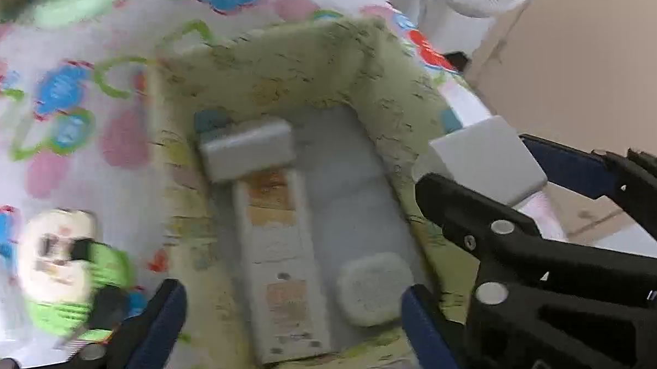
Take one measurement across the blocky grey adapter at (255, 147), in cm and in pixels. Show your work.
Actual span ≈ 5.9 cm
Edges: (203, 161), (294, 138)
Span in the image = √((294 - 203)² + (161 - 138)²) = 94 px
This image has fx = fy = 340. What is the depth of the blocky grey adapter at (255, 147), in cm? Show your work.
Depth = focal length × actual span / span in the image = 340 × 5.9 / 94 = 21.3 cm
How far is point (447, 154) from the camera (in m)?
0.118
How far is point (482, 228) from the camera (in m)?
0.092
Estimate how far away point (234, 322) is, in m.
0.172
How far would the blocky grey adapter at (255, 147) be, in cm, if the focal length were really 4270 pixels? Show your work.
Depth = focal length × actual span / span in the image = 4270 × 5.9 / 94 = 268.0 cm
